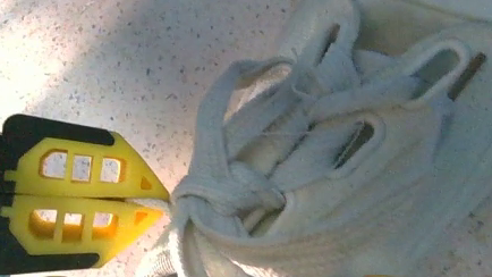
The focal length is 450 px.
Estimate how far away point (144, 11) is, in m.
0.280
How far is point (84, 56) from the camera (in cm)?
31.1
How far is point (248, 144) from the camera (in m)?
0.139
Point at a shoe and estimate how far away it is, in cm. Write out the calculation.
Position in the image: (418, 72)
Edges: (228, 70), (444, 232)
Apparent size = sqrt((444 - 228)**2 + (232 - 70)**2) = 270 px
True size ~ 8.6 cm
Depth = focal length * true size / apparent size = 450 * 8.6 / 270 = 14.3 cm
